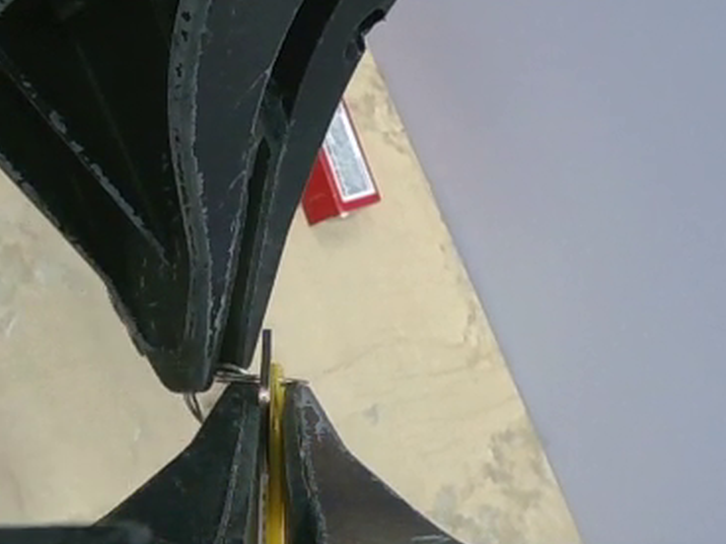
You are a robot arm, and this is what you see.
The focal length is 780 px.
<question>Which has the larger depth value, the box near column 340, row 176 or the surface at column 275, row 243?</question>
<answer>Probably the box near column 340, row 176.</answer>
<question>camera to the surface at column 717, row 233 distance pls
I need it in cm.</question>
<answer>Depth: 61.4 centimetres.</answer>
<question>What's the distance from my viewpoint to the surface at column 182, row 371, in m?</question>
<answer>It's 0.153 metres away.</answer>
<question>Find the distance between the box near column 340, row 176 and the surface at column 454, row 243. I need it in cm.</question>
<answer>About 17.9 centimetres.</answer>
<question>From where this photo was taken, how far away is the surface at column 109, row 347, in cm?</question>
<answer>52.6 centimetres.</answer>
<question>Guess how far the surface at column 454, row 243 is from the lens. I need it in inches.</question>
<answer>That's 30.5 inches.</answer>
